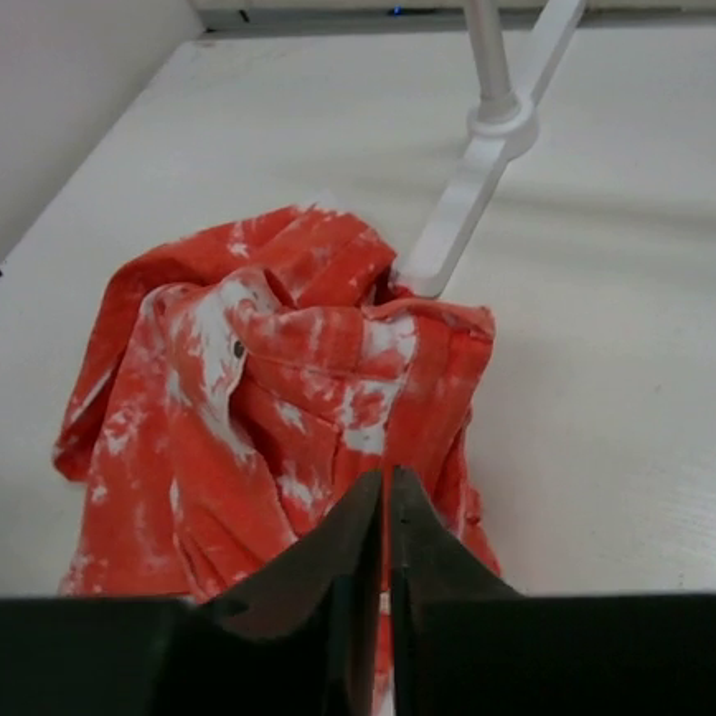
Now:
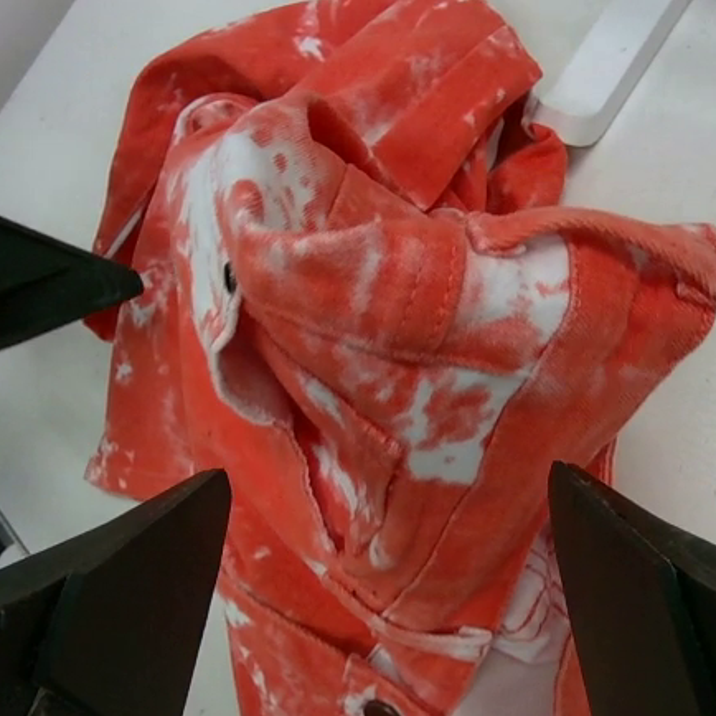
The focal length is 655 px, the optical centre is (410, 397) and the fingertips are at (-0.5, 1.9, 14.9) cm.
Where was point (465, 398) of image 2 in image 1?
[370, 398]
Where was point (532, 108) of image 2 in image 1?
[393, 276]
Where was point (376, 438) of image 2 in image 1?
[325, 425]
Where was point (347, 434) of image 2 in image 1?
[306, 434]
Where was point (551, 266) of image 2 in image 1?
[405, 325]
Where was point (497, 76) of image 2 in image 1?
[368, 257]
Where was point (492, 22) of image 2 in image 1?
[361, 226]
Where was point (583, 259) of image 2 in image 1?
[420, 321]
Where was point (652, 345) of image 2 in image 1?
[464, 364]
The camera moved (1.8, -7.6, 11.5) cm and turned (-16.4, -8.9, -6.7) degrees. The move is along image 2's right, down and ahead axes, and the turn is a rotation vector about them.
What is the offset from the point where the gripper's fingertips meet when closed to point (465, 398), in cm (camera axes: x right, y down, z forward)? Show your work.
In image 1: (370, 398)
Lens distortion: small
Corrected for the turn = (370, 398) rotated by (16.4, 8.9, 6.7) degrees = (484, 206)
Disparity in y = 206 - 398 = -192 px
Pixels from centre = 206 - 397 = -191 px
Depth = (focal length * move down - pixels from centre * move ahead) / disparity = (655 * (-7.6) - (-191) * 11.5) / (-192) = (-4978 - (-2196.5)) / (-192) = -2781.5 / (-192) = 14.5 cm
Right of the camera = (x - centre x) * depth / focal length = (465 - 410) * 14.5 / 655 = 1.2 cm
Down from the camera = (y - centre y) * depth / focal length = (398 - 397) * 14.5 / 655 = 0.0 cm
From the fingertips = (right, down, depth) - fingertips = (1.2, 0.0, 14.5) - (-0.5, 1.9, 14.9) = (1.7, -1.9, -0.4) cm
Would closing now pinch that exact spot? maybe
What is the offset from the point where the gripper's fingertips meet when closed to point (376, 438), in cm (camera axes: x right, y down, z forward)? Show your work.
In image 1: (325, 425)
Lens distortion: small
Corrected for the turn = (325, 425) rotated by (16.4, 8.9, 6.7) degrees = (435, 230)
Disparity in y = 230 - 438 = -208 px
Pixels from centre = 230 - 397 = -167 px
Depth = (focal length * move down - pixels from centre * move ahead) / disparity = (655 * (-7.6) - (-167) * 11.5) / (-208) = (-4978 - (-1920.5)) / (-208) = -3057.5 / (-208) = 14.7 cm
Right of the camera = (x - centre x) * depth / focal length = (376 - 410) * 14.7 / 655 = -0.8 cm
Down from the camera = (y - centre y) * depth / focal length = (438 - 397) * 14.7 / 655 = 0.9 cm
From the fingertips = (right, down, depth) - fingertips = (-0.8, 0.9, 14.7) - (-0.5, 1.9, 14.9) = (-0.3, -1.0, -0.2) cm
Would closing now pinch that exact spot? maybe
